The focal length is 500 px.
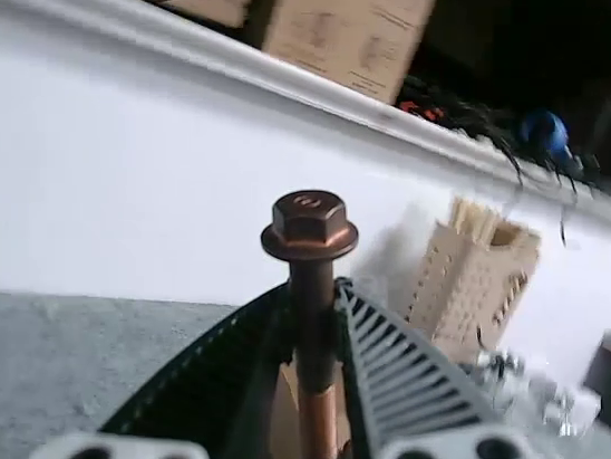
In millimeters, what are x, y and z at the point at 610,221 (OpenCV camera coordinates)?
(550, -14, 904)

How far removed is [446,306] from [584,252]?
0.444m

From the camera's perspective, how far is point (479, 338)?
2.213ft

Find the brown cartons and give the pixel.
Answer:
(347, 13)

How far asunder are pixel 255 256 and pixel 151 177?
0.153 metres

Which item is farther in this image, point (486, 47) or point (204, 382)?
point (486, 47)

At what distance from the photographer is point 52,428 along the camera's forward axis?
0.323m

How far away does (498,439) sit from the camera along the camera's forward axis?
7.9 cm

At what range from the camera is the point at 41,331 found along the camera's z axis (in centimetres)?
42.8

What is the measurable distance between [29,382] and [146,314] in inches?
6.44

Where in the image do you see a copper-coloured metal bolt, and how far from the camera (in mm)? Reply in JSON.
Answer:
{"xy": [312, 255], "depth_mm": 113}

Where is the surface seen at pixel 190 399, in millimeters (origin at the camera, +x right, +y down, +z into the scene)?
(-21, 31, 93)

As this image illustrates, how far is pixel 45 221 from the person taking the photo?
1.401ft

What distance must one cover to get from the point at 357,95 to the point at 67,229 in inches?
13.20

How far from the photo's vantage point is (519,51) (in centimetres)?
96.4

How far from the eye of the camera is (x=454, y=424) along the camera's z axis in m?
0.084

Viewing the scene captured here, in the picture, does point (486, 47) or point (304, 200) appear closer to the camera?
point (304, 200)

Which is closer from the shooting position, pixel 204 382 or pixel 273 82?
pixel 204 382

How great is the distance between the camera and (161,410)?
0.091 meters
